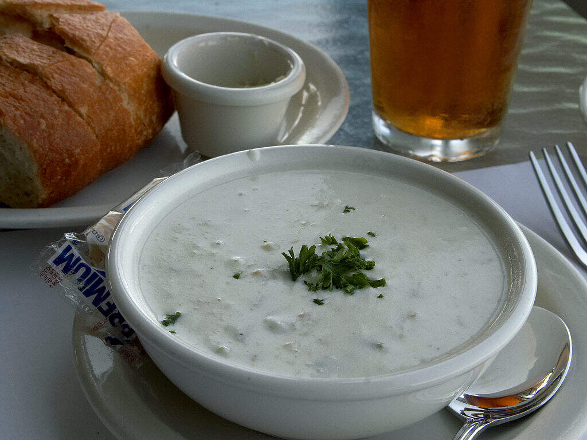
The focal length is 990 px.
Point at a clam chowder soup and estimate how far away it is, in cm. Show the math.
Location: (359, 299)
Edges: (139, 267), (505, 279)
Apparent size = √((505 − 139)² + (279 − 267)²) = 366 px
Real size ≈ 11.8 cm
Depth = focal length × real size ÷ apparent size = 990 × 11.8 ÷ 366 = 31.9 cm
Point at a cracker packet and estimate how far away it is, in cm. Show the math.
Location: (90, 274)
Edges: (88, 333), (162, 171)
Apparent size = √((162 − 88)² + (333 − 171)²) = 178 px
Real size ≈ 5.9 cm
Depth = focal length × real size ÷ apparent size = 990 × 5.9 ÷ 178 = 32.8 cm
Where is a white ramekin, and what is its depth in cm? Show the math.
Location: (231, 90)
Edges: (174, 97), (304, 80)
Apparent size = √((304 − 174)² + (97 − 80)²) = 131 px
Real size ≈ 6.2 cm
Depth = focal length × real size ÷ apparent size = 990 × 6.2 ÷ 131 = 46.9 cm
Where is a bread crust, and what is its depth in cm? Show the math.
Location: (120, 63)
Edges: (74, 14), (167, 118)
Apparent size = √((167 − 74)² + (118 − 14)²) = 140 px
Real size ≈ 6.5 cm
Depth = focal length × real size ÷ apparent size = 990 × 6.5 ÷ 140 = 46.0 cm
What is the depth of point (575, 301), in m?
0.328
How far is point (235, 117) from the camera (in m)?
0.451
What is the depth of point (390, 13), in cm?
43.6
